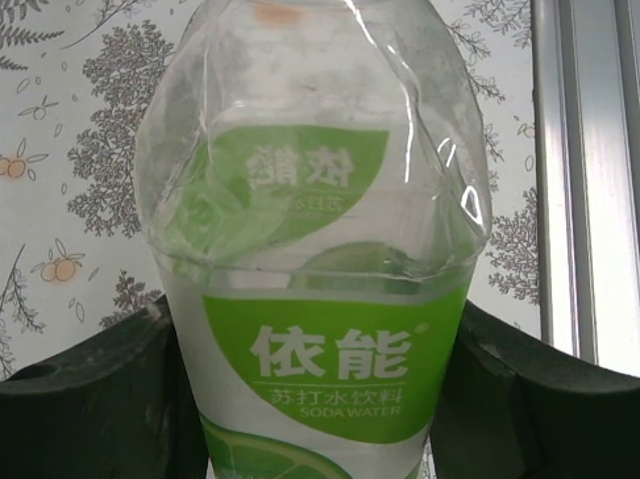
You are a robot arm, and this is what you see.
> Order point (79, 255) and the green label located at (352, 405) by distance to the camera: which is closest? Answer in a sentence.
The nearer to the camera, of point (79, 255) and the green label located at (352, 405), is the green label located at (352, 405).
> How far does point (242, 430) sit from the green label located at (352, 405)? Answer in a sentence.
Between the green label located at (352, 405) and point (242, 430), the distance is 2.2 centimetres.
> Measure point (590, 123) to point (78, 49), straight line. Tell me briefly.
The distance separating point (590, 123) and point (78, 49) is roughly 26.8 centimetres.
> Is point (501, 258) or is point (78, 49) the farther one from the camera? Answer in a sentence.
Of point (501, 258) and point (78, 49), the one with the larger depth is point (78, 49).
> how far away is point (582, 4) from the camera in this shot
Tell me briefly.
The range from the camera to point (582, 4) is 26.6 centimetres.
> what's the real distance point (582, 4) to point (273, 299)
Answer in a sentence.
Measured in 3D, the distance from point (582, 4) to point (273, 299) is 27.2 centimetres.
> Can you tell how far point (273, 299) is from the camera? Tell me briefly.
Point (273, 299) lies at roughly 8.0 centimetres from the camera.
